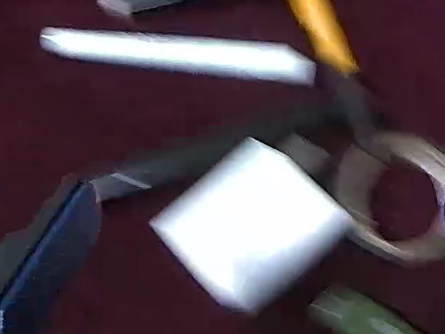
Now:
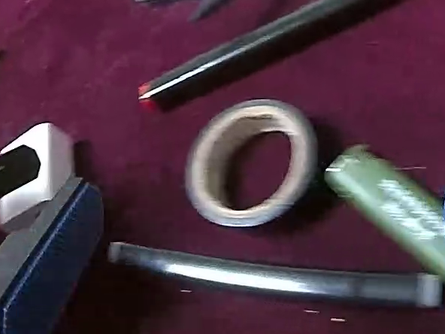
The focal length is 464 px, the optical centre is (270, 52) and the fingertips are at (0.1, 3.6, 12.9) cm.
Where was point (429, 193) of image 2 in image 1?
[419, 332]
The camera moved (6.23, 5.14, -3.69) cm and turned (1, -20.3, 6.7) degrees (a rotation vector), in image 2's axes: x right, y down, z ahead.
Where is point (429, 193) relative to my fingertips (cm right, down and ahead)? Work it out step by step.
In image 1: (419, 332)
Lens distortion: too large to triangulate
Depth by eye ≈ 15.5 cm
Right of the camera ≈ 5.7 cm
Down from the camera ≈ 5.1 cm
Offset = (right, down, depth) - fingertips = (5.7, 5.1, 15.5) - (0.1, 3.6, 12.9) = (5.6, 1.5, 2.6) cm
Is that point where the fingertips would close? no
